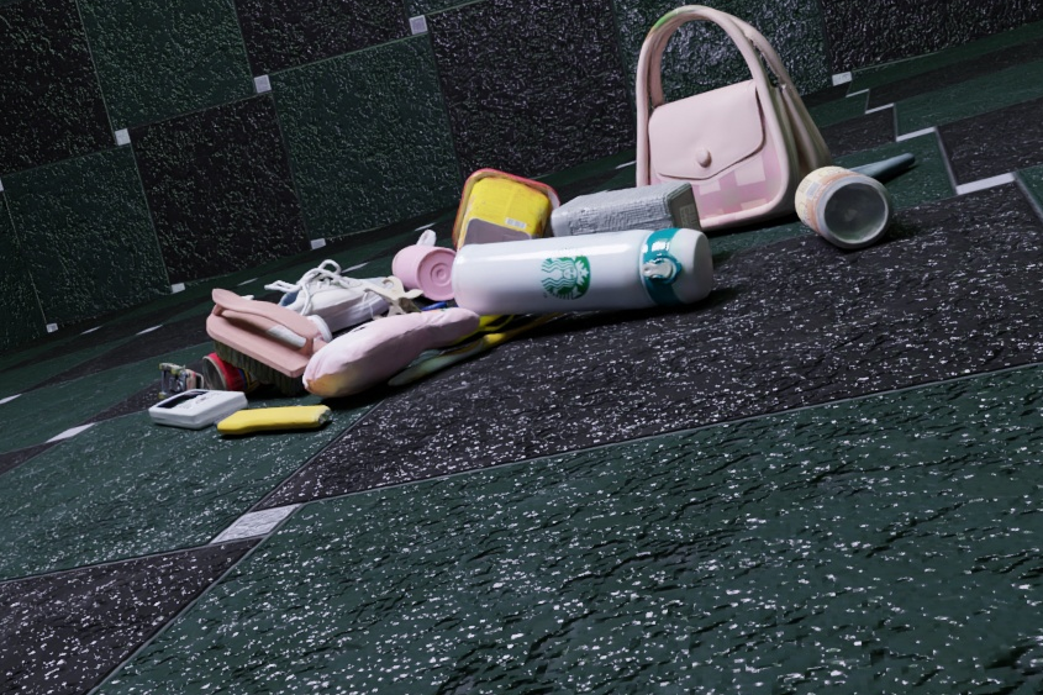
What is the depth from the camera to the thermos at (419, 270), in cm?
146.1
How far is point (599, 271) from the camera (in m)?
0.916
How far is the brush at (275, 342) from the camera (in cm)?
112.0
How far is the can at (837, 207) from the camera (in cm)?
94.0
